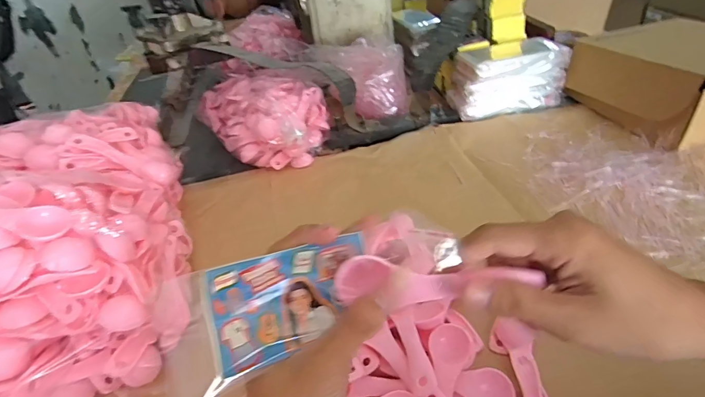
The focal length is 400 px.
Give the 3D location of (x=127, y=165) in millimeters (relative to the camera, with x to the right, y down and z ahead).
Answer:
(-265, -40, 504)

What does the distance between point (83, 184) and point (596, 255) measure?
17.26 inches

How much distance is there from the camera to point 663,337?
0.182 meters

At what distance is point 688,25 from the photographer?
641mm

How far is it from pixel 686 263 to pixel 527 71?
1.358 feet

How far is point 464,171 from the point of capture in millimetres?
580

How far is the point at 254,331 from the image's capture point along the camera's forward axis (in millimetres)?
225

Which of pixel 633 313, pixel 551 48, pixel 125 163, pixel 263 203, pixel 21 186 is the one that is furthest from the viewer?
pixel 551 48

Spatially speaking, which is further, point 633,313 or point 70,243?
point 70,243

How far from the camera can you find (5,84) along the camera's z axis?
135.2 centimetres

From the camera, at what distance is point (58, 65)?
5.391ft

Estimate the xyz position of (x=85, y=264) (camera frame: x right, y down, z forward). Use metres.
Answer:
(-0.220, 0.054, 0.355)

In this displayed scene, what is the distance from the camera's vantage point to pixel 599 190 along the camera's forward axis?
1.592 feet

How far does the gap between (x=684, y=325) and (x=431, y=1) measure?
3.996 ft

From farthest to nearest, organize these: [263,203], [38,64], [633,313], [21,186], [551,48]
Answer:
1. [38,64]
2. [551,48]
3. [263,203]
4. [21,186]
5. [633,313]

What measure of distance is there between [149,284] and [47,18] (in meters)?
1.804

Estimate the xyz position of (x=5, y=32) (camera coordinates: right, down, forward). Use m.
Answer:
(-1.055, -0.511, 1.333)

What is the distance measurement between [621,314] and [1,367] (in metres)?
0.465

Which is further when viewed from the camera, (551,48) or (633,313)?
(551,48)

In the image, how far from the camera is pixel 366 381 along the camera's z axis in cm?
33.2

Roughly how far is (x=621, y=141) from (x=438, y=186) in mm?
307

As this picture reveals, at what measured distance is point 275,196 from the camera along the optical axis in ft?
1.964

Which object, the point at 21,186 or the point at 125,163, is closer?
the point at 21,186
